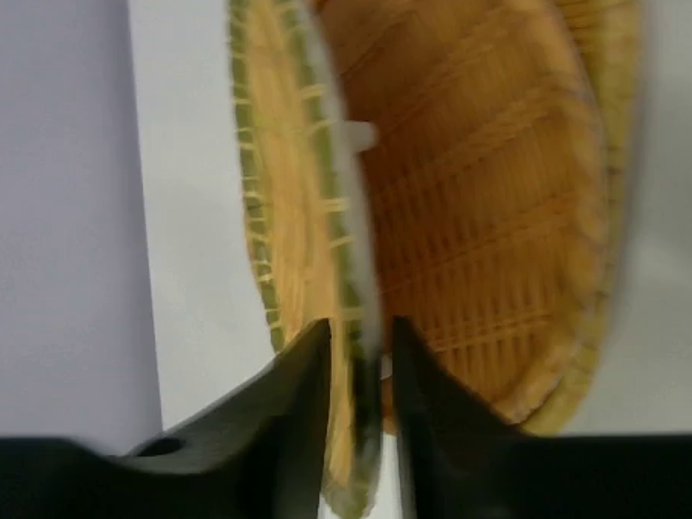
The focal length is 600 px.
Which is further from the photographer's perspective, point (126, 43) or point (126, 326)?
point (126, 326)

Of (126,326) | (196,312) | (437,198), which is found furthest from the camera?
(126,326)

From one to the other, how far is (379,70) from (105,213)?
0.36 metres

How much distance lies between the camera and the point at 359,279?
129 mm

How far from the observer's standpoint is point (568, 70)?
0.15 metres

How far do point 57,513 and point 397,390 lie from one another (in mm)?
70

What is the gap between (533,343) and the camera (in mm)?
167

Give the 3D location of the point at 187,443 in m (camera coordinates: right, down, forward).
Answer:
(-0.019, 0.023, 0.076)

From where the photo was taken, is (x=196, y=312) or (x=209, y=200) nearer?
(x=209, y=200)

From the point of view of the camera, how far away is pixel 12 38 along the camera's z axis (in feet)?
1.40

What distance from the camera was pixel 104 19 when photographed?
1.490 feet

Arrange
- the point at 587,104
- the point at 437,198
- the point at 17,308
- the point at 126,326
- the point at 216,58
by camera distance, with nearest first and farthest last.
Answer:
the point at 587,104, the point at 437,198, the point at 216,58, the point at 17,308, the point at 126,326

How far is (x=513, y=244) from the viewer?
0.558 ft

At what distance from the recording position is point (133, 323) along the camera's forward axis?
55.3 cm

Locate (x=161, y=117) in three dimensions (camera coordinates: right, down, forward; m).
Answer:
(-0.128, -0.099, 0.427)

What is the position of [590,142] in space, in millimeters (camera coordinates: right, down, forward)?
(60, -29, 144)

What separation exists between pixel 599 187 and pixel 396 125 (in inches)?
3.27

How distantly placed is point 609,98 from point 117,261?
46.3 cm

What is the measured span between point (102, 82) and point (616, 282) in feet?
1.39

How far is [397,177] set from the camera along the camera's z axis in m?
0.21

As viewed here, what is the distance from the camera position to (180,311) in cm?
45.9

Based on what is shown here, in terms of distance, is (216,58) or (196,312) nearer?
(216,58)

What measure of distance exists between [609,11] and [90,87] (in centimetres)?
42.1
